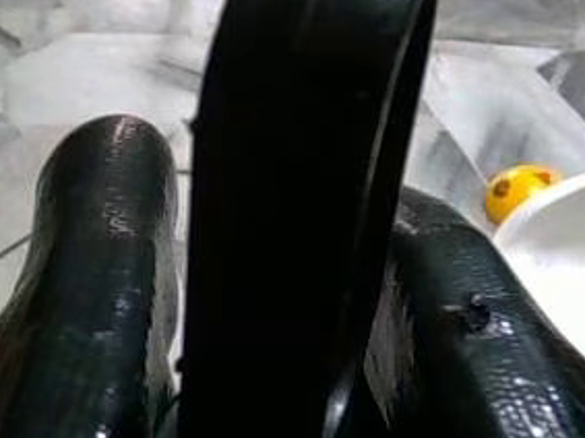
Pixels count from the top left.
- Which of the two, the spot at (476, 327) or the spot at (470, 180), is further from the camera?
A. the spot at (470, 180) B. the spot at (476, 327)
- A. the spot at (470, 180)
- Say whether the spot at (493, 145) is located less than 3 meters from the camera that shot this.
A. No B. Yes
- B. Yes
- How far does the camera sit from the spot at (439, 168)?
A. 1.5 meters B. 3.1 meters
- A. 1.5 meters
